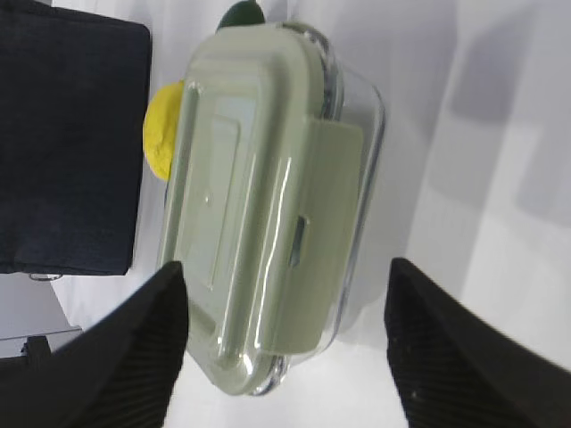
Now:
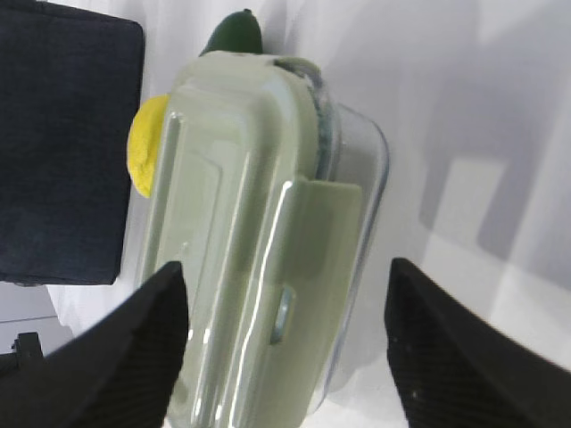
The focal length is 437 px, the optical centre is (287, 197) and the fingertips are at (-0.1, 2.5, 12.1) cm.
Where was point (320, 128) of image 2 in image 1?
[326, 81]
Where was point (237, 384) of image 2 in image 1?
[261, 306]
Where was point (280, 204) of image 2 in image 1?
[294, 143]
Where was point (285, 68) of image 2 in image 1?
[293, 29]
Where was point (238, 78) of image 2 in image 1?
[252, 43]
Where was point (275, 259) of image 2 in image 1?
[291, 193]
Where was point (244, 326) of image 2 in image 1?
[265, 258]
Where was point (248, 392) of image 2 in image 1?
[271, 312]
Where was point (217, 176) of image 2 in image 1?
[235, 131]
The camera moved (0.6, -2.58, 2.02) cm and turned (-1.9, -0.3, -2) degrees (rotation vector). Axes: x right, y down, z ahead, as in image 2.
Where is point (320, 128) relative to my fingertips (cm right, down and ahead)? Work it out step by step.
Same point in image 1: (326, 81)
Lens distortion: small
Without the rotation = (326, 81) rotated by (1.9, 0.3, 2) degrees = (333, 67)
Shift in y = 67 - 128 = -61 px
Pixels from centre = 67 - 197 = -130 px
Depth = (focal length * move down - pixels from centre * move ahead) / shift = (437 * (-2.58) - (-130) * 2.02) / (-61) = (-1127.46 - (-262.6)) / (-61) = -864.86 / (-61) = 14.2 cm
Right of the camera = (x - centre x) * depth / focal length = (320 - 287) * 14.2 / 437 = 1.1 cm
Down from the camera = (y - centre y) * depth / focal length = (128 - 197) * 14.2 / 437 = -2.2 cm
Offset = (right, down, depth) - fingertips = (1.1, -2.2, 14.2) - (-0.1, 2.5, 12.1) = (1.2, -4.7, 2.1) cm
If I closed now, would that point be between the fingertips? no
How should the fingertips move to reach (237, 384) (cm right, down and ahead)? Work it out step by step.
Same point in image 1: (261, 306)
Lens distortion: small
Without the rotation = (261, 306) rotated by (1.9, 0.3, 2) degrees = (260, 290)
Shift in y = 290 - 384 = -94 px
Pixels from centre = 290 - 197 = 93 px
Depth = (focal length * move down - pixels from centre * move ahead) / shift = (437 * (-2.58) - 93 * 2.02) / (-94) = (-1127.46 - 187.86) / (-94) = -1315.32 / (-94) = 14.0 cm
Right of the camera = (x - centre x) * depth / focal length = (237 - 287) * 14.0 / 437 = -1.6 cm
Down from the camera = (y - centre y) * depth / focal length = (384 - 197) * 14.0 / 437 = 6.0 cm
Offset = (right, down, depth) - fingertips = (-1.6, 6.0, 14.0) - (-0.1, 2.5, 12.1) = (-1.5, 3.5, 1.9) cm
If I closed now, would that point be between the fingertips? no
